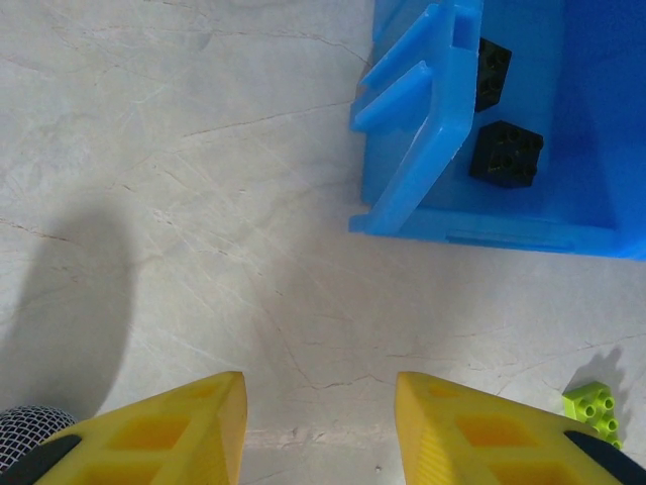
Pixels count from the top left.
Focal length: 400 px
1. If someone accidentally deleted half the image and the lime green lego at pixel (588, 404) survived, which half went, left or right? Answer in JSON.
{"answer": "left"}
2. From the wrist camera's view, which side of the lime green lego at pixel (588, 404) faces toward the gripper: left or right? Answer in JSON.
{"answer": "left"}
